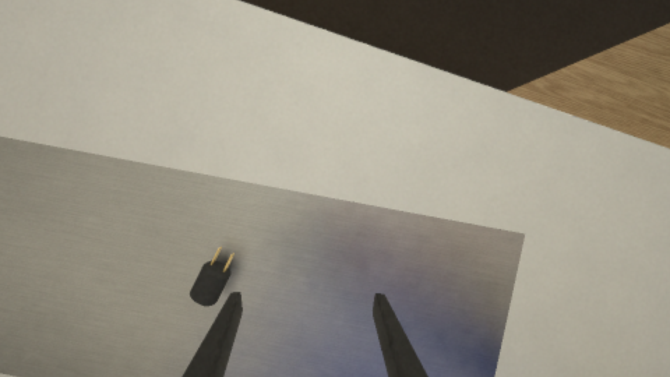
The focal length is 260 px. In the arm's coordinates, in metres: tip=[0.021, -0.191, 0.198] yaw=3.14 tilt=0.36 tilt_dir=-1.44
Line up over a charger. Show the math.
Charger: at (211, 281)
Going straight down, the gripper lands at: (315, 237)
Error right in the image ≈ -0.087 m
Error up in the image ≈ -0.033 m
Image right, in the arm's axes = (cos(yaw), sin(yaw)) = (cos(3.14), sin(3.14)) = (-1.000, 0.002)
Image up, in the arm's axes = (-sin(yaw), cos(yaw)) = (-0.002, -1.000)
Move = error right * image right + error up * image up = -0.087 * (-1.000, 0.002) + (-0.033) * (-0.002, -1.000) = (0.087, 0.033) m
New position = tip + move = (0.021, -0.191) + (0.087, 0.033) = (0.108, -0.158) m
Length of the move = sqrt(0.087^2 + 0.033^2) = 0.093 m
Already lined up (within 0.02 m)? 0.093 >= 0.02, so no
